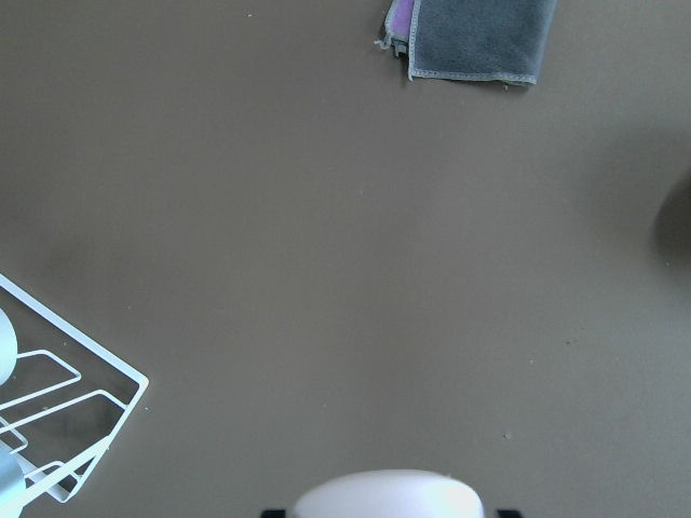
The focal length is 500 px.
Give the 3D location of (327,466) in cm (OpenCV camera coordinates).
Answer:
(-1.7, 18.1, 43.1)

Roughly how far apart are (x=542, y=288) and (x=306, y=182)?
0.218 m

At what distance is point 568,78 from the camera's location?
0.410 meters

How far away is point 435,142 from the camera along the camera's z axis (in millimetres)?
419

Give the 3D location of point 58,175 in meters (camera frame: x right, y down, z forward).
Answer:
(-0.257, -0.073, 0.444)

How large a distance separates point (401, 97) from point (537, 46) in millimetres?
114

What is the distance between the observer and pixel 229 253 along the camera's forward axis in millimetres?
434

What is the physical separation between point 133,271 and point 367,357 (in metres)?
0.220

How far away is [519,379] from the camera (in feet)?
1.372

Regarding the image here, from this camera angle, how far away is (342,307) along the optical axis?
1.404 ft

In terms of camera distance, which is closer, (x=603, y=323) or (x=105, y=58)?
(x=603, y=323)

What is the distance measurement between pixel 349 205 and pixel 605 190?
21.1 cm

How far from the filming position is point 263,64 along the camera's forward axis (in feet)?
1.405

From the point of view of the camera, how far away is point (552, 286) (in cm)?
41.5

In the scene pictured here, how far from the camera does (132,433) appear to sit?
445 millimetres

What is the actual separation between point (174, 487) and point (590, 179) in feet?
1.459

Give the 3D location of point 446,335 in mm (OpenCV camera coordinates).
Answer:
(84, 66, 422)

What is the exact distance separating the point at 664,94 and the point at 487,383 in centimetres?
27.8

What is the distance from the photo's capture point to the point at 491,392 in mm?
420

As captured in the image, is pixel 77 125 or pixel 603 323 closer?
pixel 603 323
